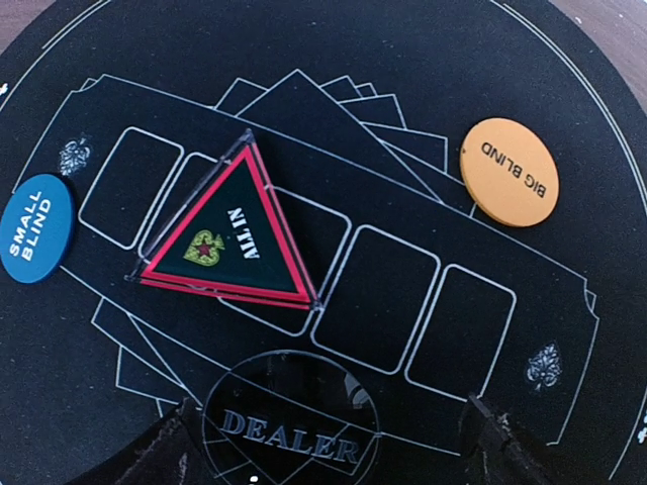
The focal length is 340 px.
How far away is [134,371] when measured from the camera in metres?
0.105

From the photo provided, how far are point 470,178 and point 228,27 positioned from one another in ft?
0.427

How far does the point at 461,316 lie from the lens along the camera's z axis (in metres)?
0.117

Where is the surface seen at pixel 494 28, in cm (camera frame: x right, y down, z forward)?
(9.2, -11.7, 15.0)

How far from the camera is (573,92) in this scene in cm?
14.5

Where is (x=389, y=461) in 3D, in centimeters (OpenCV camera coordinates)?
(2.2, 7.9, 10.4)

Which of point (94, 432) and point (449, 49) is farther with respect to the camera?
point (449, 49)

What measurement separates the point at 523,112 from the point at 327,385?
0.483 ft

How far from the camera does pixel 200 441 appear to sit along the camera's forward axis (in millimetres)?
89

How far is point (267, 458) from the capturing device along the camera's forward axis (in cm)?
10.2

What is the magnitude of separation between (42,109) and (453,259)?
0.681 ft

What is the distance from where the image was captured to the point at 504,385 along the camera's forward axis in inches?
4.41

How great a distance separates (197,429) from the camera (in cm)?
8.9

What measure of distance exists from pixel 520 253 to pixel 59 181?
196mm

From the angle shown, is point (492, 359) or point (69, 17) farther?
point (69, 17)

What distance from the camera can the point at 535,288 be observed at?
121 millimetres
